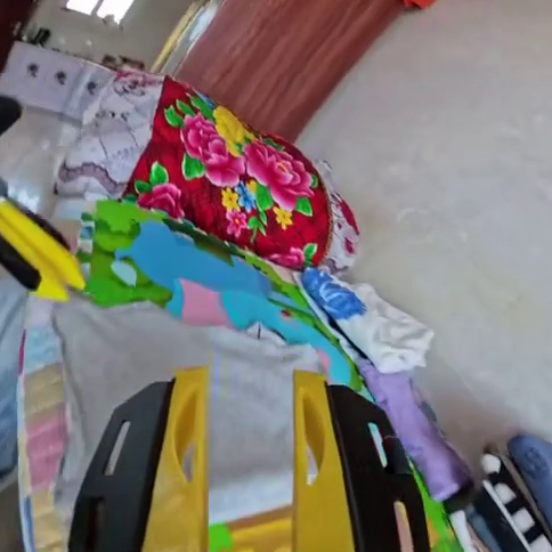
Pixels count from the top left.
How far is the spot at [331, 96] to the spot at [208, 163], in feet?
My estimate is 4.7 ft.
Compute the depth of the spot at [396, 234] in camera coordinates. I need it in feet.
5.1 ft.
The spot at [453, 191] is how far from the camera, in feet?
I'd estimate 4.6 ft.
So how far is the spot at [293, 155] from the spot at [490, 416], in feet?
approx 4.6 ft
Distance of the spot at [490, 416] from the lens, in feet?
The spot at [490, 416] sits about 3.3 ft away.
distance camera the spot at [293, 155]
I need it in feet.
That's 5.1 ft.
